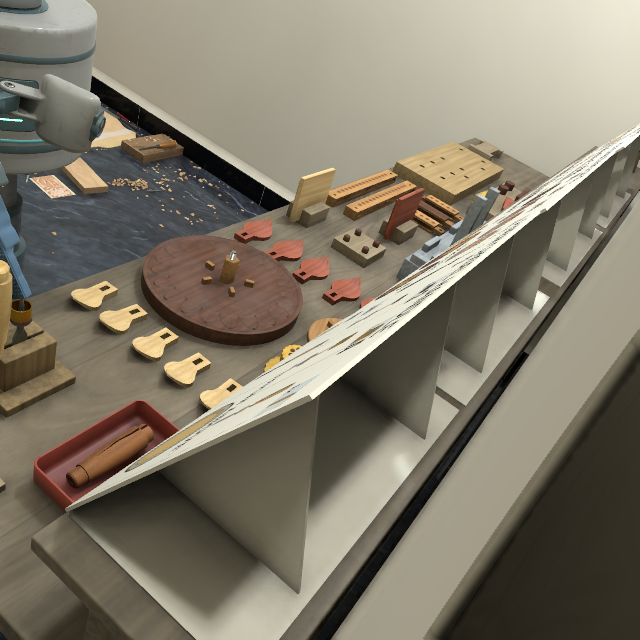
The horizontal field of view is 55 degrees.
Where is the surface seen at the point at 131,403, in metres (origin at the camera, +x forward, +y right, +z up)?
(0.778, -0.239, -0.106)

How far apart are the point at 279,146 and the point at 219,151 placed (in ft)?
1.259

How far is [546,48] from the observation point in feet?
7.301

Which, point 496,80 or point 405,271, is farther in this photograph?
point 496,80

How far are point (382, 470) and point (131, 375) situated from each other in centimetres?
40.7

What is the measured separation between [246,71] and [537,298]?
91.90 inches

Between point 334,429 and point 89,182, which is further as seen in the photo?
point 89,182

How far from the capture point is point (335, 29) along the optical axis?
8.648 ft

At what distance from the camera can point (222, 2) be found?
2.892 m

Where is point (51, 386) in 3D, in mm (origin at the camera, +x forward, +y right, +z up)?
(784, -344, -85)

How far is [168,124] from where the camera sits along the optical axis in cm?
327.3

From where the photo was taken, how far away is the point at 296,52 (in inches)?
109.26

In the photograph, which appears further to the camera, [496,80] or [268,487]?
[496,80]

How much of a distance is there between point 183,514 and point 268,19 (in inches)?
107.99

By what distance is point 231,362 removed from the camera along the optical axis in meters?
0.949

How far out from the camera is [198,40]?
3.043 m

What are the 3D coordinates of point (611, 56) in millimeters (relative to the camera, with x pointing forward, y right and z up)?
(2126, 1011, 914)

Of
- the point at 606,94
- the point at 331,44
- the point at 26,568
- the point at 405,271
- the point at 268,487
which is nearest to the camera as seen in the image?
the point at 268,487

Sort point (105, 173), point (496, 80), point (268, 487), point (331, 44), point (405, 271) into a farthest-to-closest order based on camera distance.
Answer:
1. point (105, 173)
2. point (331, 44)
3. point (496, 80)
4. point (405, 271)
5. point (268, 487)

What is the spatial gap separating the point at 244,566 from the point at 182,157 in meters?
3.036

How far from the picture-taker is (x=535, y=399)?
0.140 ft

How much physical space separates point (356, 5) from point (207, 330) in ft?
6.885

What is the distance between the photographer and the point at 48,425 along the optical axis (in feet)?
2.475
